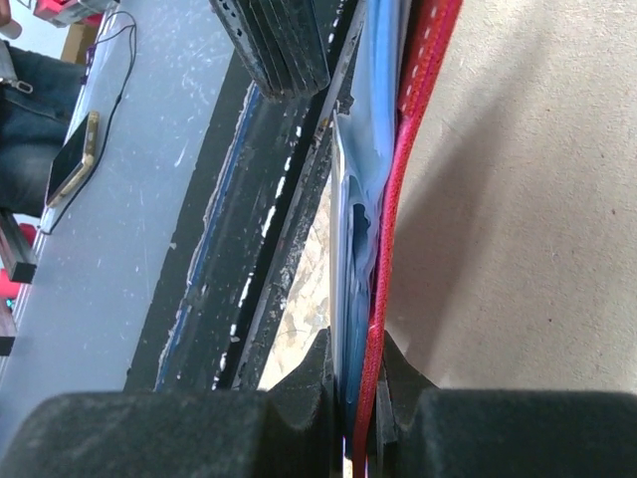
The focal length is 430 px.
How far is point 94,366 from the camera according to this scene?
415 mm

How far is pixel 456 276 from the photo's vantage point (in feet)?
0.544

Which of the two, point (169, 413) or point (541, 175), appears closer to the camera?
point (169, 413)

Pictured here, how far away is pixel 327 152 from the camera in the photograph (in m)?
0.245

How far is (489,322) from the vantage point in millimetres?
152

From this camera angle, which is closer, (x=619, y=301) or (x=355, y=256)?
(x=355, y=256)

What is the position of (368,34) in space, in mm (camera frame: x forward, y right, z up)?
(74, 9, 35)

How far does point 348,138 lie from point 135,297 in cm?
33.7

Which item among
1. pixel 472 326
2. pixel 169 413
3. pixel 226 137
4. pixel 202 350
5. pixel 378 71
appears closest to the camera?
pixel 169 413

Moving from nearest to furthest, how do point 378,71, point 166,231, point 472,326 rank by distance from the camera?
point 378,71, point 472,326, point 166,231

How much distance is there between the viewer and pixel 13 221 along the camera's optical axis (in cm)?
85.9

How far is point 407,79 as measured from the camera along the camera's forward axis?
7.1 centimetres

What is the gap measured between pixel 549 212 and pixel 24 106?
0.994 metres

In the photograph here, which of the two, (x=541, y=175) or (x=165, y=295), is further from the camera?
(x=165, y=295)

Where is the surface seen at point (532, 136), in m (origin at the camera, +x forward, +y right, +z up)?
(0.153, 0.080, 0.038)

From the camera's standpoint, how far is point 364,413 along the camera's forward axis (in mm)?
93

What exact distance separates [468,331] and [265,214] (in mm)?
150

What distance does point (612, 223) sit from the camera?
0.128 metres

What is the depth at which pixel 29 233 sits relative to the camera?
806mm

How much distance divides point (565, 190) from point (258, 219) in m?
0.179

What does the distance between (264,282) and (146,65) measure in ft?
1.103

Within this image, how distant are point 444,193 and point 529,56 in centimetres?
6.2

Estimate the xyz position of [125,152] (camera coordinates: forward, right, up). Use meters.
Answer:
(0.472, -0.200, 0.090)
